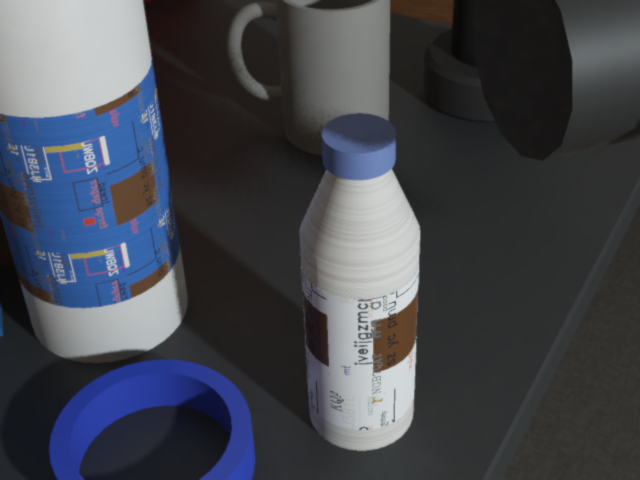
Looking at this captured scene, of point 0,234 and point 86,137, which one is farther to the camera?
point 0,234

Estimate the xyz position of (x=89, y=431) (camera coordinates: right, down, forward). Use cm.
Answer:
(-11.3, 9.4, 50.8)

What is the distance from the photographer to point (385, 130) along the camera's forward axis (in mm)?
419

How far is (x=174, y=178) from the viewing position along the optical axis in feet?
2.250

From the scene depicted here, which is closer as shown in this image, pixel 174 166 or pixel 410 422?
pixel 410 422

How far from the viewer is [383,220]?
1.397 ft

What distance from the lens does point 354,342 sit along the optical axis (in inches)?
17.97

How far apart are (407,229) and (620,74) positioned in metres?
0.142

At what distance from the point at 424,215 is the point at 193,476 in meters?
0.236

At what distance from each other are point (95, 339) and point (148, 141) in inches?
4.56

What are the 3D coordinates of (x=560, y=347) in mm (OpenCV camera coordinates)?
(132, 59, 568)

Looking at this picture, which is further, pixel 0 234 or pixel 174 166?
pixel 174 166

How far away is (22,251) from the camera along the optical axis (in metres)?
0.518

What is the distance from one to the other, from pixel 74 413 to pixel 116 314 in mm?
62

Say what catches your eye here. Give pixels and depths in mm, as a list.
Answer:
- bottle (360, 288): 436 mm

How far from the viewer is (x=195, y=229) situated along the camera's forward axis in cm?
64.2

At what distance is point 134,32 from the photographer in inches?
18.29

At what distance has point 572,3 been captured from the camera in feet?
1.008
